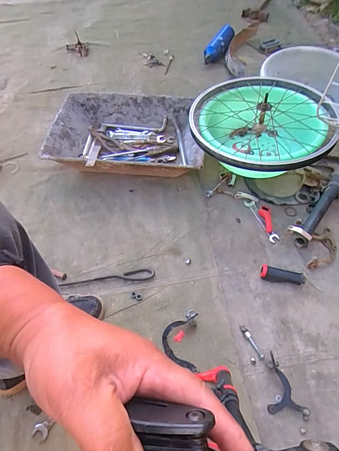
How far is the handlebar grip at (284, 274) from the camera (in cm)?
72.4
